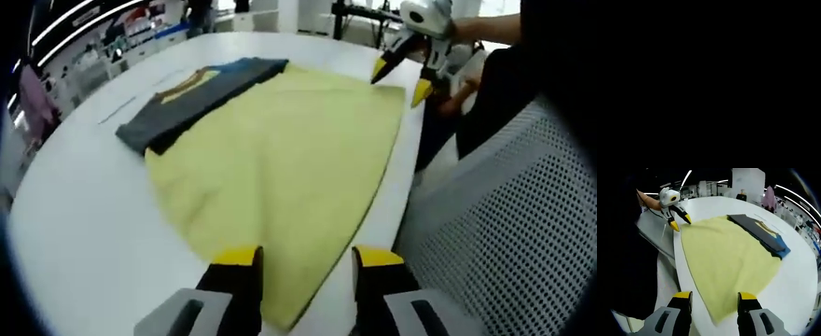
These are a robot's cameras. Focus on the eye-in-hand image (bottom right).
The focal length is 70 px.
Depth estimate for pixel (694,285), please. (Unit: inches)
Maybe 5.6 inches.
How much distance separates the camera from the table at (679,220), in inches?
About 14.3 inches from the camera.
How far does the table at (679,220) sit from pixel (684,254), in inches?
That's roughly 11.6 inches.
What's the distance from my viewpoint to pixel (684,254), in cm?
Looks like 19.6 centimetres.
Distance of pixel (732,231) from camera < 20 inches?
Yes
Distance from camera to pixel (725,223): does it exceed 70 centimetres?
No
